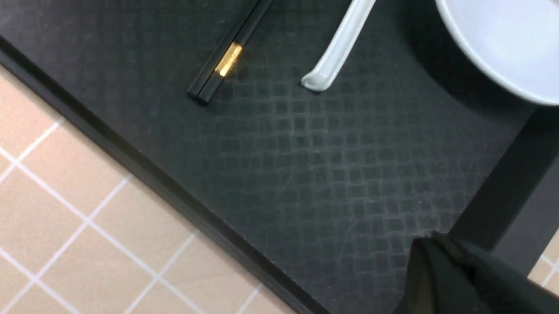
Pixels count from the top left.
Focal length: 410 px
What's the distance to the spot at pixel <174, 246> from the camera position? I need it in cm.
22.3 centimeters
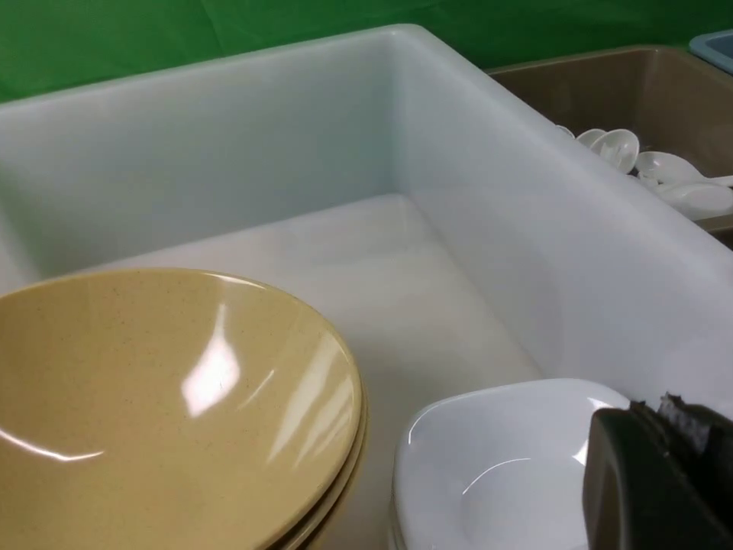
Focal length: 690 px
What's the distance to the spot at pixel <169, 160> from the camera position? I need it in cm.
58.5 centimeters
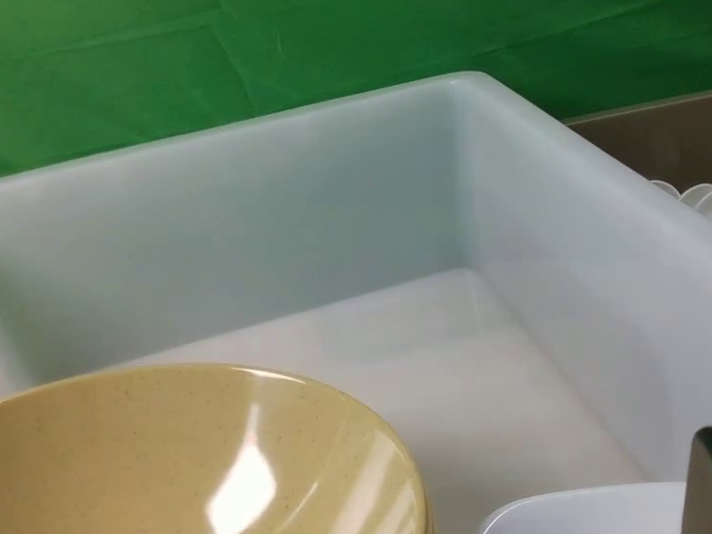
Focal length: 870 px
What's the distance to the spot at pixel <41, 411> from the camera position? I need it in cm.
40.8 centimeters
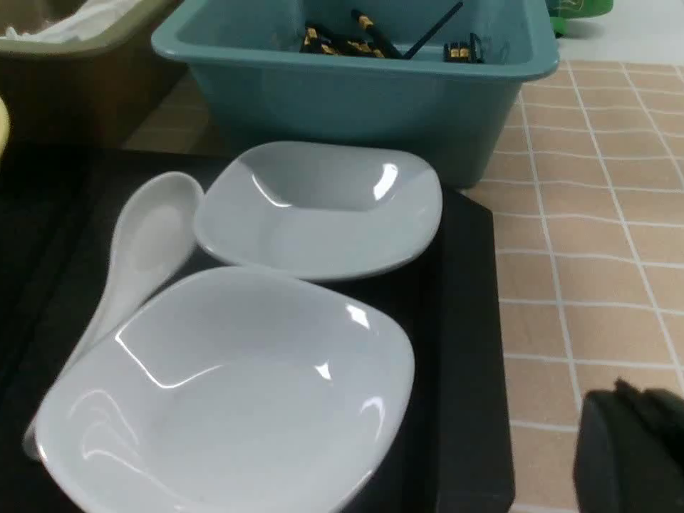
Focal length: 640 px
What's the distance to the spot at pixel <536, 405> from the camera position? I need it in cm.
27.9 centimeters
